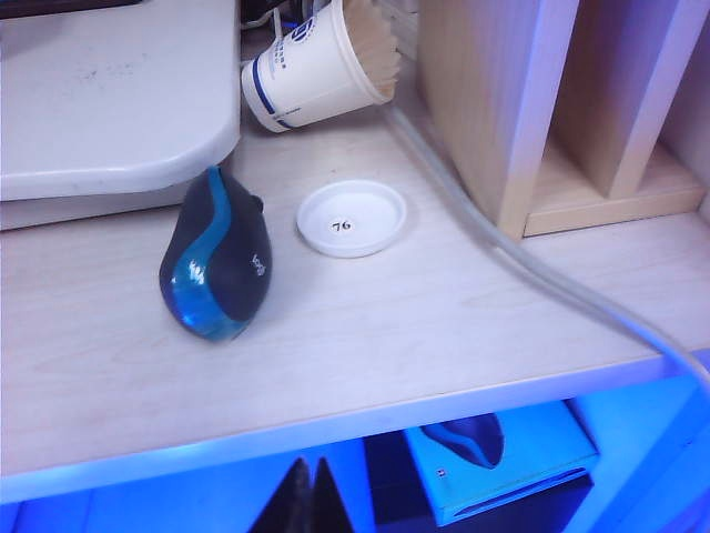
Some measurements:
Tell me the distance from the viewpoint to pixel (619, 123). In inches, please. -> Around 10.2 in
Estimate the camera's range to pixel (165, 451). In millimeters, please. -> Around 222 mm
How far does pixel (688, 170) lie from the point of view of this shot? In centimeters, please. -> Around 29.5 cm
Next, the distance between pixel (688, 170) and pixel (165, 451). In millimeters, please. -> Around 316 mm
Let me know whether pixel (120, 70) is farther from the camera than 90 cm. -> No
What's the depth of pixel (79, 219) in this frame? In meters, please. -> Around 0.330 m
